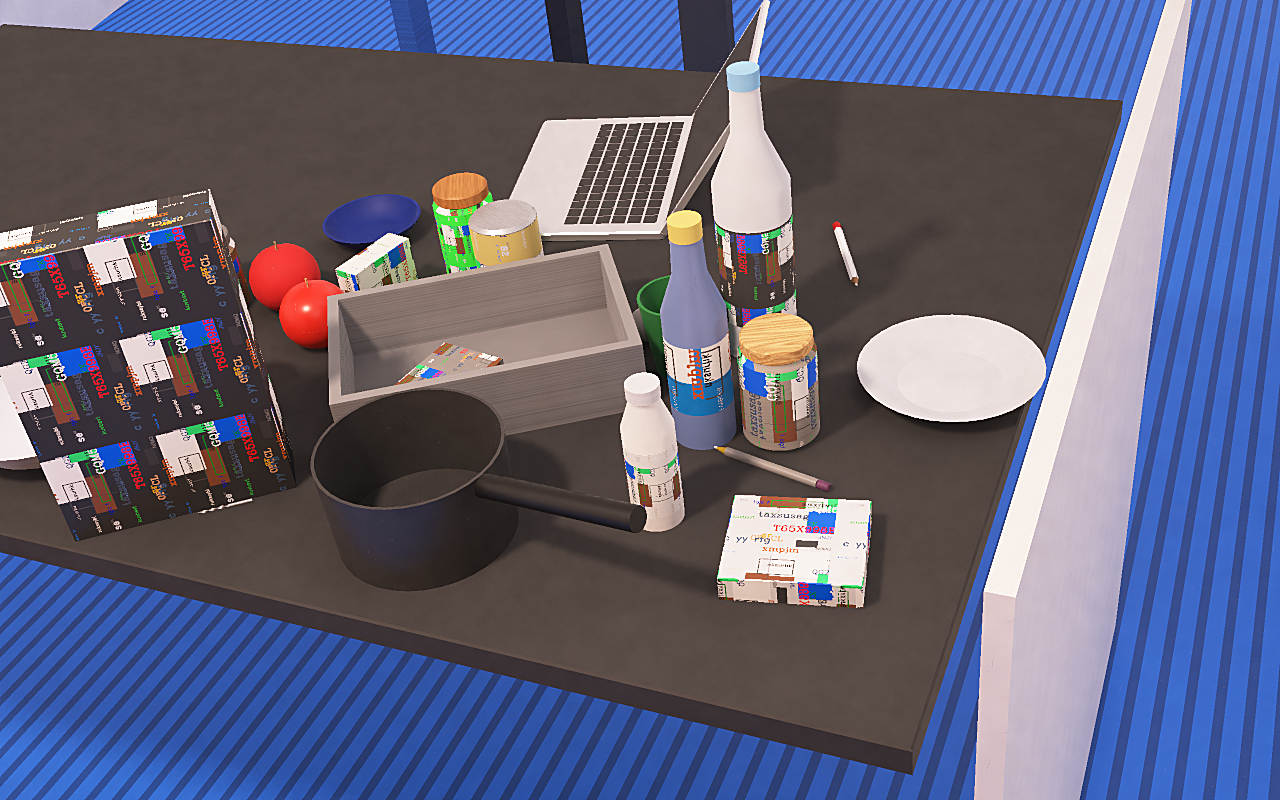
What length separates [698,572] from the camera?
1229mm

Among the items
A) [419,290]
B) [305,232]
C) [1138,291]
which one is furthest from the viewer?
[305,232]

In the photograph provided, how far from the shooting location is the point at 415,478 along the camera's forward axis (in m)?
1.368

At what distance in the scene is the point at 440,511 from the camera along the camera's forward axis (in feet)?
3.943

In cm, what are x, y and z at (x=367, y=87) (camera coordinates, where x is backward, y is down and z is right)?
(-214.0, -46.1, -40.2)

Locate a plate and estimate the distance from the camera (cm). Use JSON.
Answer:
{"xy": [951, 368], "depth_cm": 141.8}

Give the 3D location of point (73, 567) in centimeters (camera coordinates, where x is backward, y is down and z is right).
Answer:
(-136.0, 15.7, -53.2)

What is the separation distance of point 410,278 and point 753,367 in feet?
1.642

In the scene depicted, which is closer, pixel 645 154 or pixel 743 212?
pixel 743 212

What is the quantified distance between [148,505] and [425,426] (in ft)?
0.882

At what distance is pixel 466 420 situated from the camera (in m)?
1.331

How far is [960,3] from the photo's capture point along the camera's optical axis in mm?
4539

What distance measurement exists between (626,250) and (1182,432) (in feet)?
4.994

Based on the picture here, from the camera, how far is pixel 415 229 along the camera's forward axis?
5.812 ft

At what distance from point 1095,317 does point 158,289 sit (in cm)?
77.7

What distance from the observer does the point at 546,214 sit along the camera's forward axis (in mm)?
1742

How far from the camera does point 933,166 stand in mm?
1760

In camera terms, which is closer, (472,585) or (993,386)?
(472,585)
